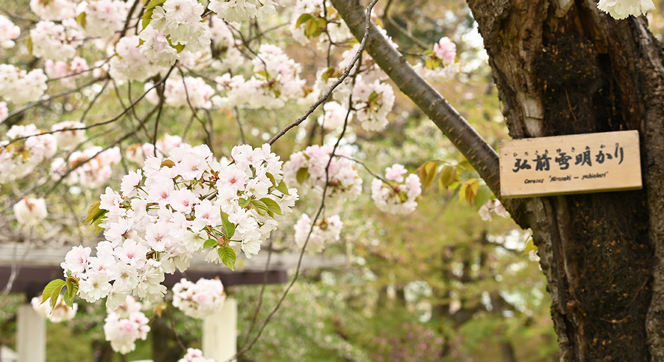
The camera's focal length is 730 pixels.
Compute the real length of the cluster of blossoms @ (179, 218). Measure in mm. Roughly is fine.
300 mm

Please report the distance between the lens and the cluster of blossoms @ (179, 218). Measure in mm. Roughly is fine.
900 mm

